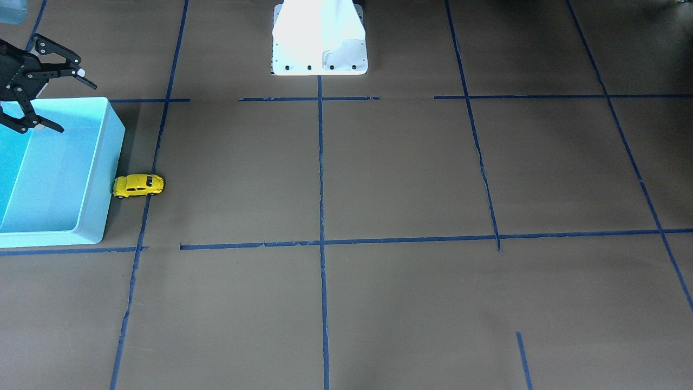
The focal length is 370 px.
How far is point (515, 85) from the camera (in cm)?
105.1
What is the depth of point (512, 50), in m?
1.097
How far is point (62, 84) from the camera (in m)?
0.976
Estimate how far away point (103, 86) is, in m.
0.977
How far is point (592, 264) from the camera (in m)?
0.844
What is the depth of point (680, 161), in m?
0.966
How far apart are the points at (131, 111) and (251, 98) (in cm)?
30.2
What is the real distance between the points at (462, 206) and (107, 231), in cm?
80.1
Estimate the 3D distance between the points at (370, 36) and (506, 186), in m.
0.573
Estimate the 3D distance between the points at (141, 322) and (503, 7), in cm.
131.4
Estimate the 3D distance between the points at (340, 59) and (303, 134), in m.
0.255
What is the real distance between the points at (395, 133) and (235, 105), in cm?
42.3
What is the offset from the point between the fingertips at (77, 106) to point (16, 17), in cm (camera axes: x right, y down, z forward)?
-4.7, -12.1, -6.5
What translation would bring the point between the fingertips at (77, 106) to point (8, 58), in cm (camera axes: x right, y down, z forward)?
3.9, -1.9, -17.3
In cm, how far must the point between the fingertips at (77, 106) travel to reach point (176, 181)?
27.4
